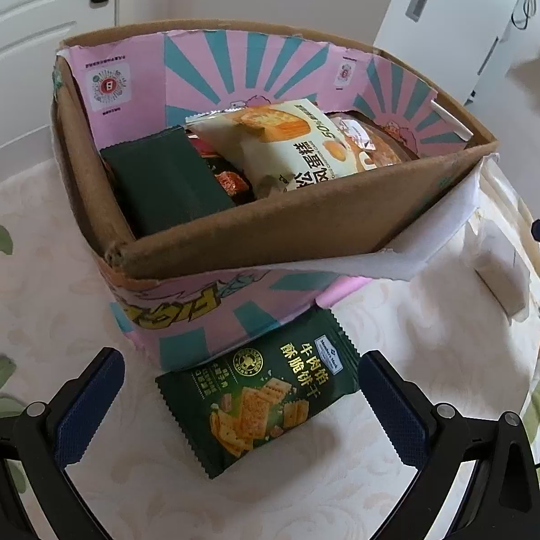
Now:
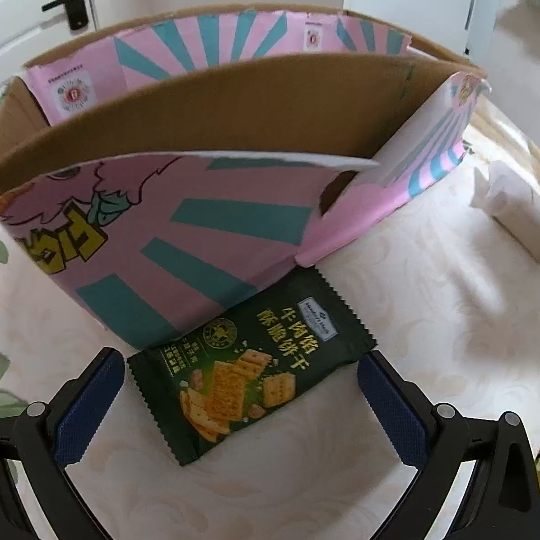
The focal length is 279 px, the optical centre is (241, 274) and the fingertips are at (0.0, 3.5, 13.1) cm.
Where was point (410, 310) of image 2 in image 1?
[399, 350]
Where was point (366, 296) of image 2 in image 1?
[366, 336]
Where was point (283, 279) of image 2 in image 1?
[302, 316]
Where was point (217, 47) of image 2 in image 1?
[259, 67]
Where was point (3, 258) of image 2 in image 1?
[6, 247]
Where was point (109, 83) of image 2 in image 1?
[148, 81]
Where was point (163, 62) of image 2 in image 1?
[205, 72]
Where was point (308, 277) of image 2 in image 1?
[323, 317]
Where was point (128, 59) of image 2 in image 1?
[173, 61]
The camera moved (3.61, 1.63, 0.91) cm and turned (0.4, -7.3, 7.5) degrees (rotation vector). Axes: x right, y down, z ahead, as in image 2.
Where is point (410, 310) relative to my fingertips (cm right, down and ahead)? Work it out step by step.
Same point in image 1: (399, 350)
Lens distortion: too large to triangulate
Depth by eye ≈ 13.6 cm
Right of the camera ≈ 9.5 cm
Down from the camera ≈ 2.0 cm
Offset = (right, down, depth) - fingertips = (9.5, 2.0, 13.6) - (0.0, 3.5, 13.1) = (9.5, -1.5, 0.5) cm
Between the fingers? no
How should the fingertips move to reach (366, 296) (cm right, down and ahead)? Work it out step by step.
Same point in image 1: (366, 336)
Lens distortion: too large to triangulate
Depth by eye ≈ 14.0 cm
Right of the camera ≈ 6.7 cm
Down from the camera ≈ 1.2 cm
Offset = (right, down, depth) - fingertips = (6.7, 1.2, 14.0) - (0.0, 3.5, 13.1) = (6.7, -2.3, 0.9) cm
Between the fingers? no
